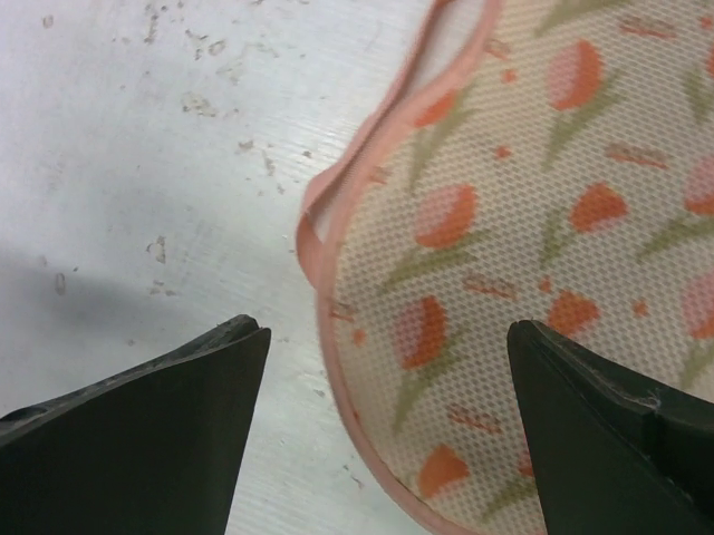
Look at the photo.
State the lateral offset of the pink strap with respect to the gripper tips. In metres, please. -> left: 0.033m
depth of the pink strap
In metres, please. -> approximately 0.248m
